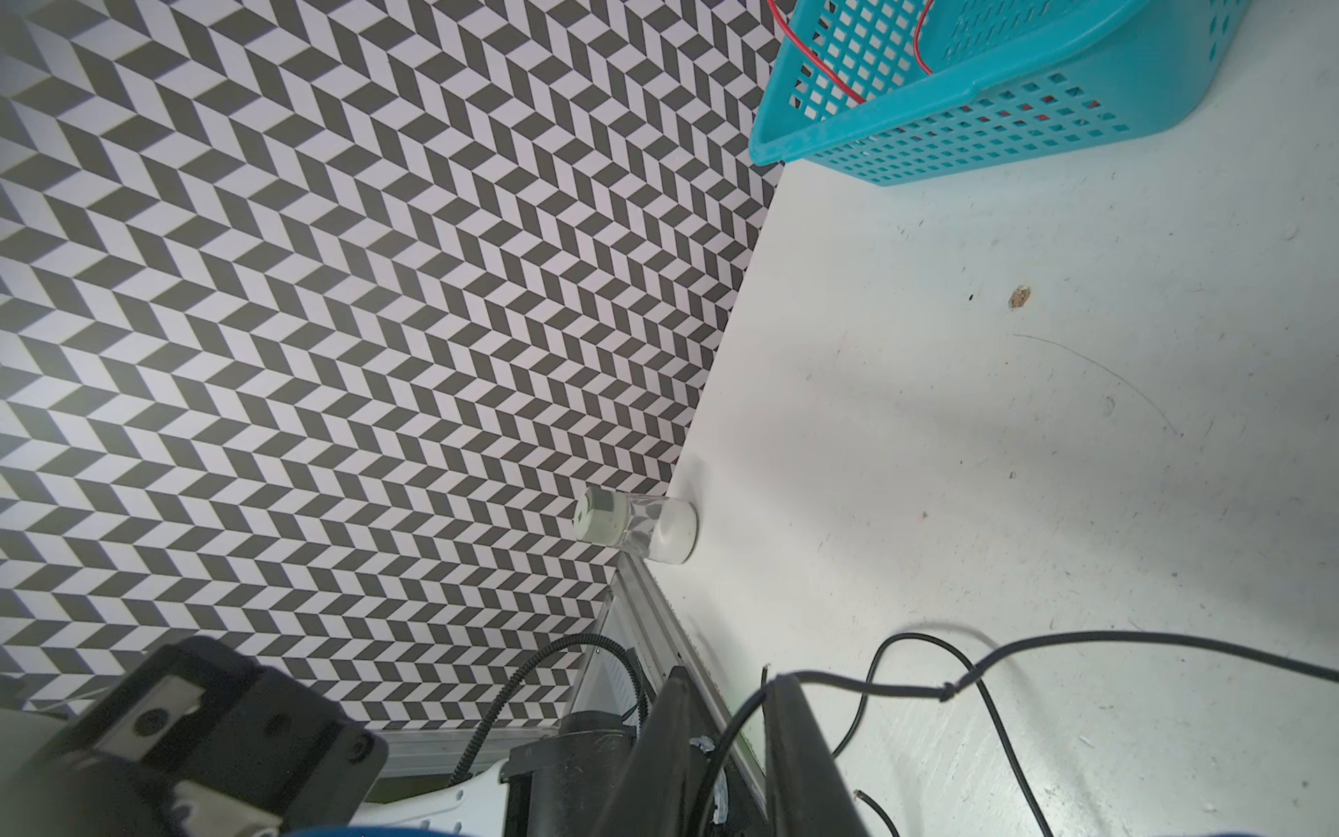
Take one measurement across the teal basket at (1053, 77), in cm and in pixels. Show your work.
Real size ≈ 27.2 cm
Opposite edges: (766, 92), (1204, 92)
Size in pixels = 1204 - 766 = 438 px
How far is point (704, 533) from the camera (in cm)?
49.5
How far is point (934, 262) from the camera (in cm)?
32.0
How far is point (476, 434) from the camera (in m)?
0.529
